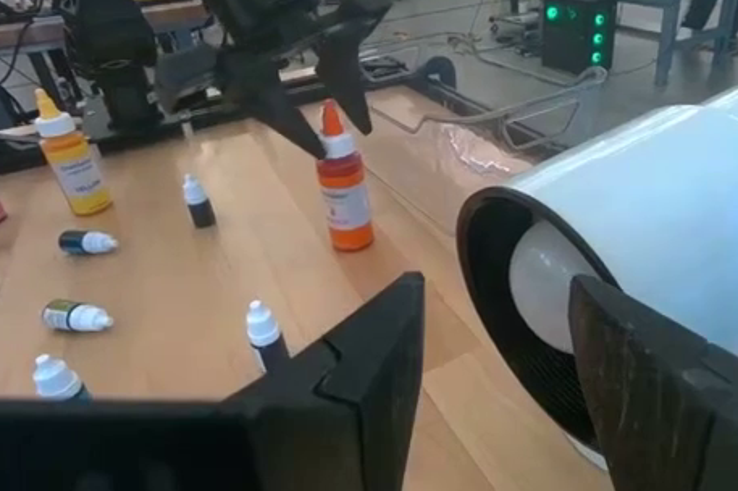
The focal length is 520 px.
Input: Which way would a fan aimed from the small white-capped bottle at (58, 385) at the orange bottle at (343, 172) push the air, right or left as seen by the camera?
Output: Right.
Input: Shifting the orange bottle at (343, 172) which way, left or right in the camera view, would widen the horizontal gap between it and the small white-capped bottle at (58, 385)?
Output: Right.
